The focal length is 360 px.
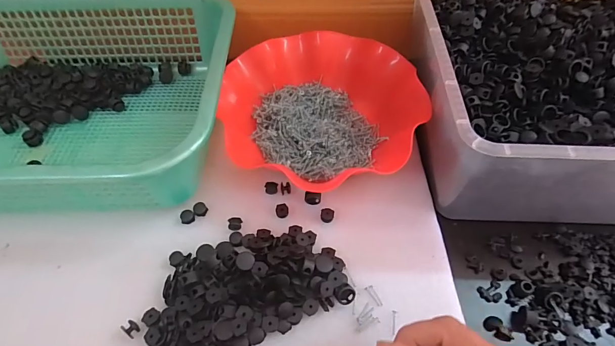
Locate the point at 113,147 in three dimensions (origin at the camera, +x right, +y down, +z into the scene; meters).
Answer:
(-0.228, -0.030, 0.420)

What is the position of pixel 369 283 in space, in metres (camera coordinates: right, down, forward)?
(0.056, 0.101, 0.326)

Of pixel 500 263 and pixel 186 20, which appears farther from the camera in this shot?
pixel 186 20

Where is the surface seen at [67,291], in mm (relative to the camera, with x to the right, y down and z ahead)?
(-223, 110, 331)

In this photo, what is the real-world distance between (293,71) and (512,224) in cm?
30.5

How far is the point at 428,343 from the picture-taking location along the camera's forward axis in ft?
0.75

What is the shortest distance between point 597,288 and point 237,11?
0.50 metres

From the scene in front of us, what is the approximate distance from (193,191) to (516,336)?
33.2 cm

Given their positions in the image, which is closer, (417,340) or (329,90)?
(417,340)

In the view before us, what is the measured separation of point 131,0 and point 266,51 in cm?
18.6

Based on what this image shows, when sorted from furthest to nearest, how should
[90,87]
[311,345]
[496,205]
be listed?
[90,87], [496,205], [311,345]

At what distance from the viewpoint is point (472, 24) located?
0.39 metres

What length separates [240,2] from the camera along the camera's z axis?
1.540 feet

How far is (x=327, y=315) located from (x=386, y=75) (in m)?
0.28

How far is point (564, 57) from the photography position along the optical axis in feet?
1.17

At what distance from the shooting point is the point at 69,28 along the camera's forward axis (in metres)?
0.48

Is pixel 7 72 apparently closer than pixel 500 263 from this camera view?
No

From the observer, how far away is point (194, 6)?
0.45 meters

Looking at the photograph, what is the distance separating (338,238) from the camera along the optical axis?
35.1cm

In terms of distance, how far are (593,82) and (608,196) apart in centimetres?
11.3

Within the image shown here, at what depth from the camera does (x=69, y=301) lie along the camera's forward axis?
0.33m

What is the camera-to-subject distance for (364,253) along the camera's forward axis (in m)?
0.34

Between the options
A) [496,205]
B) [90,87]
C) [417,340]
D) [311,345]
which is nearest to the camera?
[417,340]
